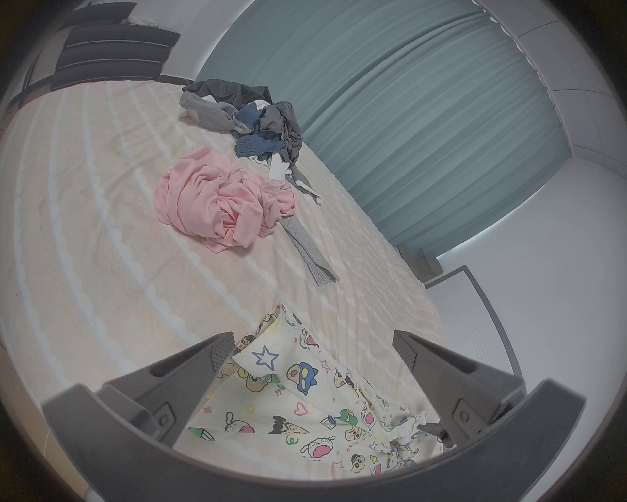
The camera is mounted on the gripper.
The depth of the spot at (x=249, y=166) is 44.2 cm.
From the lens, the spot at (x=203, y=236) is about 22.1 cm away.
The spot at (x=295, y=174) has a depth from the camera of 58.9 cm.
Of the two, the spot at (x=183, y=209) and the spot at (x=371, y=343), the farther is the spot at (x=371, y=343).
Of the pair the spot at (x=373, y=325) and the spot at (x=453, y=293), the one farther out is the spot at (x=453, y=293).
